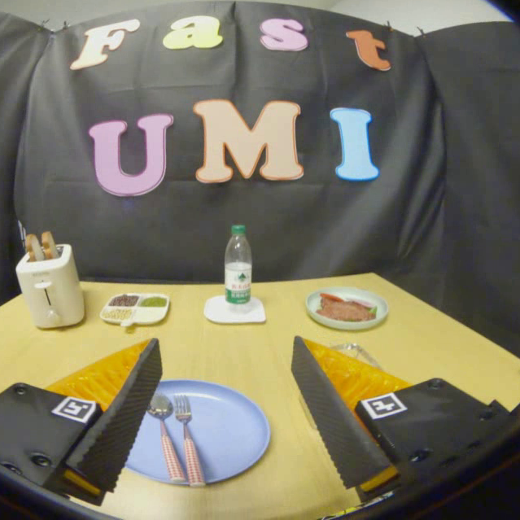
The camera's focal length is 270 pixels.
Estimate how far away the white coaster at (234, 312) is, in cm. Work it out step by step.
Actual span: about 14.4 cm
Edges: (203, 310), (264, 310)
Span in the image = 264 - 203 = 61 px
Depth = focal length * actual span / span in the image = 270 * 14.4 / 61 = 63.7 cm
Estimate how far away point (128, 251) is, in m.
0.860
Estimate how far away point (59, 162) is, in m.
0.785
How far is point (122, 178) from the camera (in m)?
0.812
